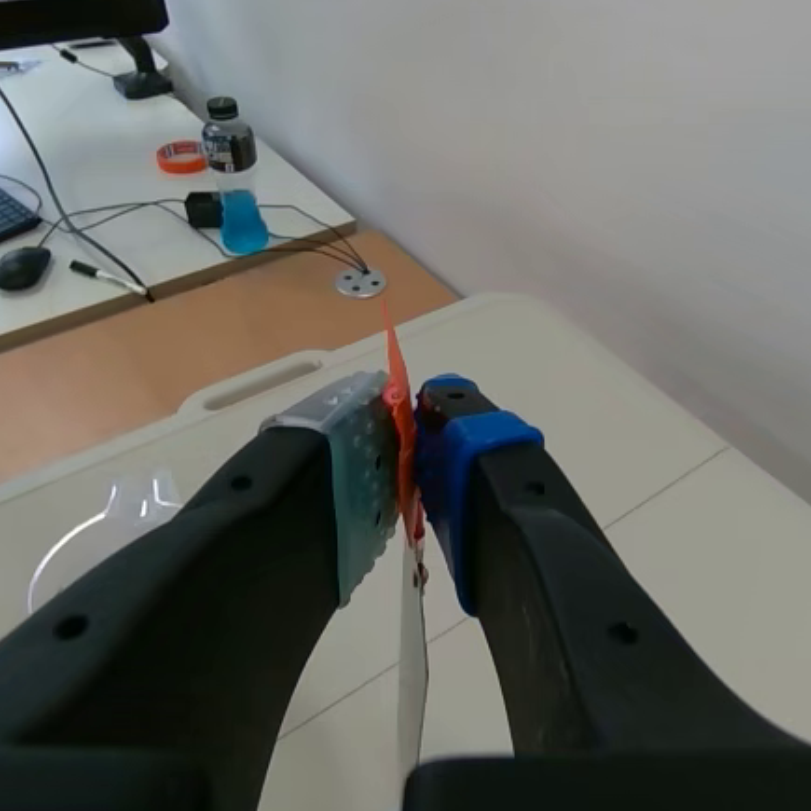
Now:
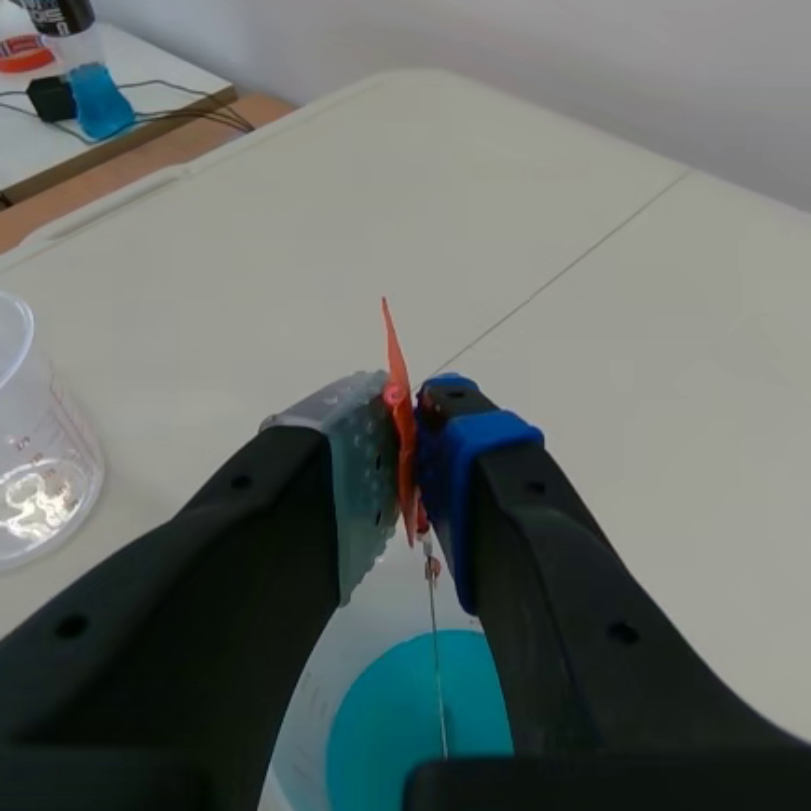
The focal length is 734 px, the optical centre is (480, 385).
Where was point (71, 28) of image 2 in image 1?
[236, 168]
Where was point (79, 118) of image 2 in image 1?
[222, 231]
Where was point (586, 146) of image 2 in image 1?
[646, 403]
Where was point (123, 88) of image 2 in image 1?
[262, 208]
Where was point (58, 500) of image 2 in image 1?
hidden
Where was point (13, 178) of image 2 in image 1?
[159, 277]
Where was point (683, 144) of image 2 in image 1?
[732, 388]
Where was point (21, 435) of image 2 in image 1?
hidden
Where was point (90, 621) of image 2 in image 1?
on the gripper
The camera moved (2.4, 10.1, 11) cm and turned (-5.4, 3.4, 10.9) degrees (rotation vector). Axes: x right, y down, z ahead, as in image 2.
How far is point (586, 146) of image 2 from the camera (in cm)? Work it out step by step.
In image 1: (646, 403)
Lens distortion: small
With the camera's turn undone = (646, 403) rotated by (5.4, -3.4, -10.9) degrees = (595, 307)
Disparity in y = 307 − 146 = 161 px
Pixels from centre = 307 − 385 = -78 px
Depth = (focal length × move down − pixels from centre × move ahead) ÷ disparity = (734 × 10.1 − (-78) × 11) ÷ 161 = (7413.4 − (-858)) ÷ 161 = 8271.4 ÷ 161 = 51.4 cm
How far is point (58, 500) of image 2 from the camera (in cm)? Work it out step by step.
In image 1: hidden, so can't triangulate
Depth ≈ 29.4 cm
